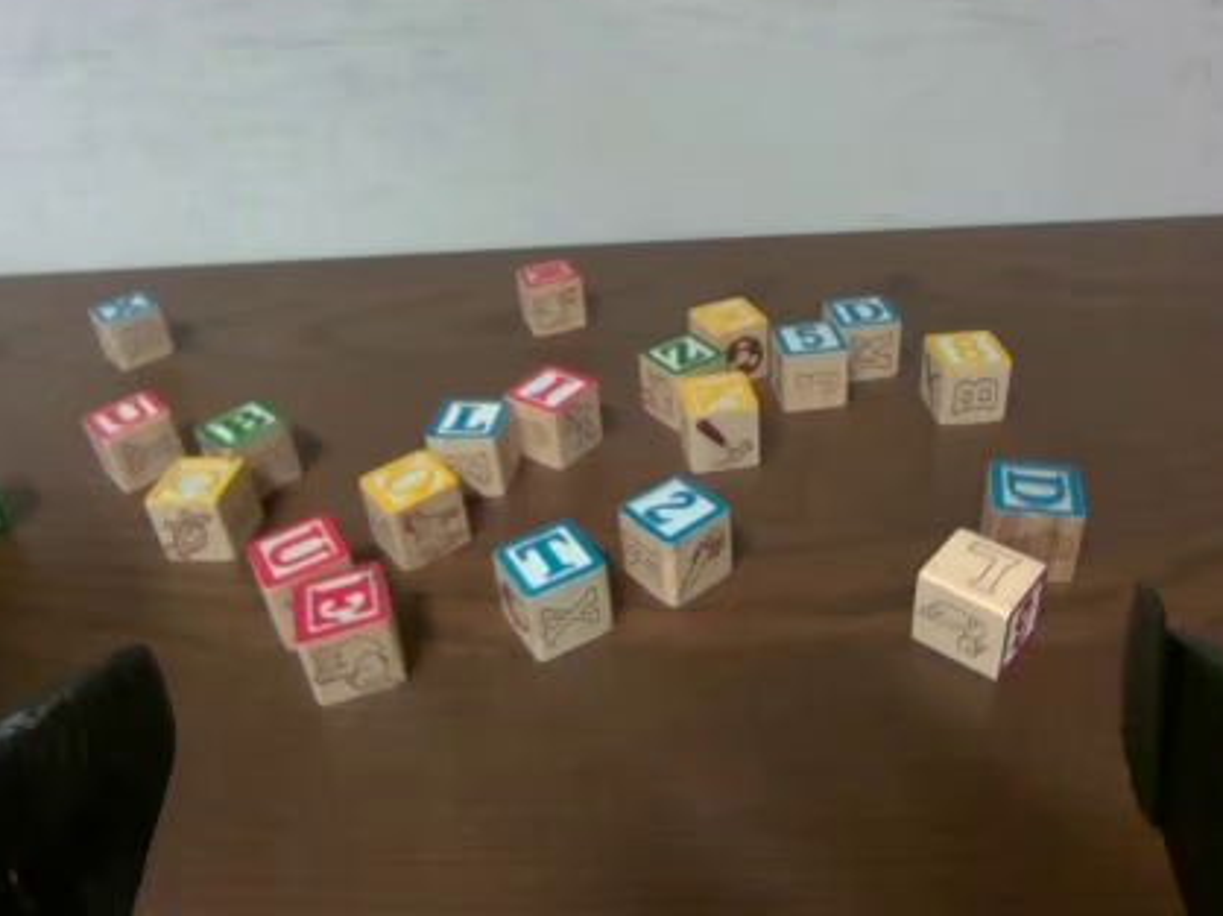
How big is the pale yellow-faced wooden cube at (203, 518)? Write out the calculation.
Real size ≈ 4.1 cm
Opposite edges: (203, 458), (203, 560)
Size in pixels = 560 − 458 = 102 px
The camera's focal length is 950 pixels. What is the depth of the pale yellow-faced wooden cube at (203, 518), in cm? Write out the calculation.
Distance from the camera = focal length × real size ÷ size in pixels = 950 × 4.1 ÷ 102 = 38.2 cm
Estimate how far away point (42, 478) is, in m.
0.440
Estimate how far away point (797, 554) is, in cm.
36.0
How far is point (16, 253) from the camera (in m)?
0.647
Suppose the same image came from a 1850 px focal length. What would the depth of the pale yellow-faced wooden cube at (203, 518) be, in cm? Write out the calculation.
Distance from the camera = focal length × real size ÷ size in pixels = 1850 × 4.1 ÷ 102 = 74.4 cm
